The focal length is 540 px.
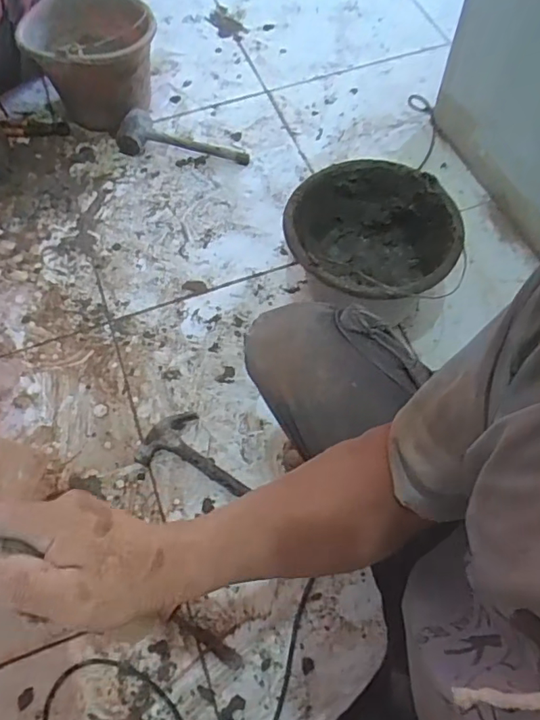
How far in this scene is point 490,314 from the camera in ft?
3.30

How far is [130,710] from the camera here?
2.387 ft

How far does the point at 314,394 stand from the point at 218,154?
85.9 centimetres

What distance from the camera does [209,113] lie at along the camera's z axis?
4.105 feet

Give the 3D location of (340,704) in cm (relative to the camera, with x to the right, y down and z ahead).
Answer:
(9.5, 46.8, 72.8)

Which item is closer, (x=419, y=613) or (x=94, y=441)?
(x=419, y=613)

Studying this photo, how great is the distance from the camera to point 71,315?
1.02m

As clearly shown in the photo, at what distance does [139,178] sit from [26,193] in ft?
0.80

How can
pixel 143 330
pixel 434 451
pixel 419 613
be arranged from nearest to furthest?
pixel 434 451, pixel 419 613, pixel 143 330

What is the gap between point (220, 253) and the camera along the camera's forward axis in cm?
107.5

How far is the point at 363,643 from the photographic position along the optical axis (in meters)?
0.76

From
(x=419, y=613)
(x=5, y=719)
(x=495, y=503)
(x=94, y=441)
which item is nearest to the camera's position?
(x=495, y=503)

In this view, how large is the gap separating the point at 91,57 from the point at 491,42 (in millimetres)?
759

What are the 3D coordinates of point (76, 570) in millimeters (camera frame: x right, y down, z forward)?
(-102, 111, 283)

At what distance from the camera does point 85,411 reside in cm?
92.8

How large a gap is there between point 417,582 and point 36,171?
114.7 centimetres

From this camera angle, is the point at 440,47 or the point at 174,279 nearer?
the point at 174,279

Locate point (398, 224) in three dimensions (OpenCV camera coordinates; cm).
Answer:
(22.9, -24.1, 95.1)

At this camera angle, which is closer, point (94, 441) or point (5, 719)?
point (5, 719)

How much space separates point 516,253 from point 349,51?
0.67 metres

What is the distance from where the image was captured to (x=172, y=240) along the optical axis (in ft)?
3.61

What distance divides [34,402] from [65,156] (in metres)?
0.61

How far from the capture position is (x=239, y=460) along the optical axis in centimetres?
88.2
